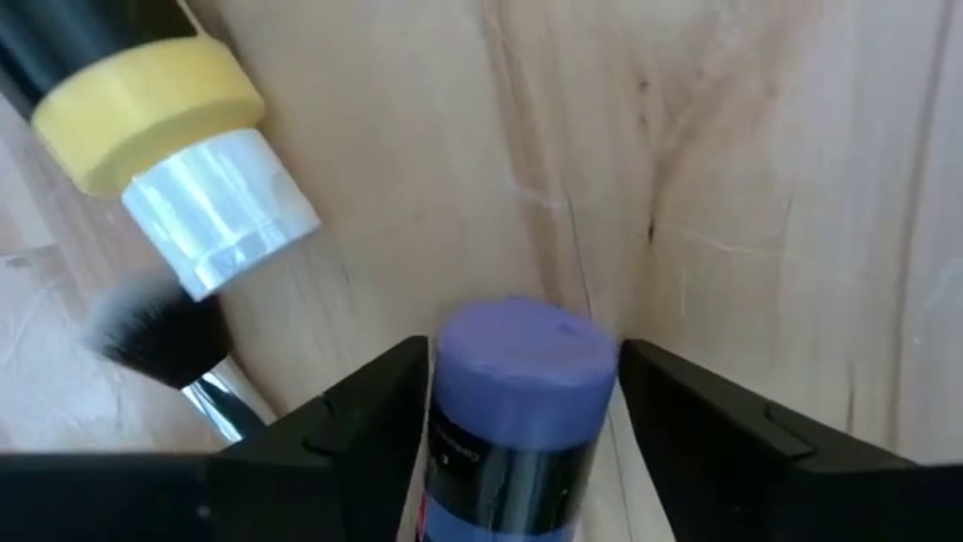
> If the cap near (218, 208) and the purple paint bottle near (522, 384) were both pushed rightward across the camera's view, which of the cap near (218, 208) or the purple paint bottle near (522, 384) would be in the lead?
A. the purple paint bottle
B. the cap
A
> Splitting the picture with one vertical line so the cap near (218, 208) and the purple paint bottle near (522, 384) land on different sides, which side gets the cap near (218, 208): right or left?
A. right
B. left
B
